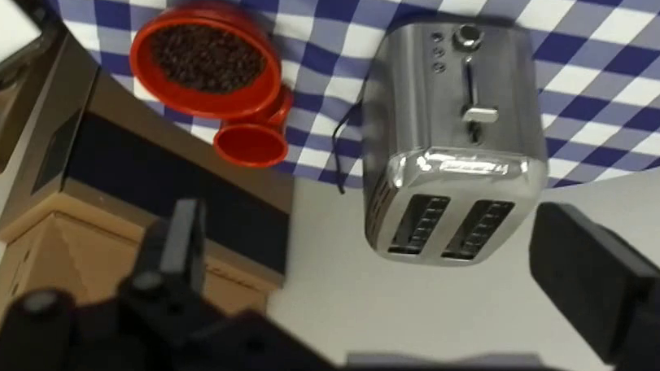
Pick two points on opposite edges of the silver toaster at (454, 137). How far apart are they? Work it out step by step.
Real size ≈ 26.3 cm
Edge pixels: (454, 20), (454, 265)
Apparent size = 265 - 20 = 245 px
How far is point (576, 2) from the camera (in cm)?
58.0
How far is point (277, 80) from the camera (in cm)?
63.4
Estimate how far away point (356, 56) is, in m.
0.678
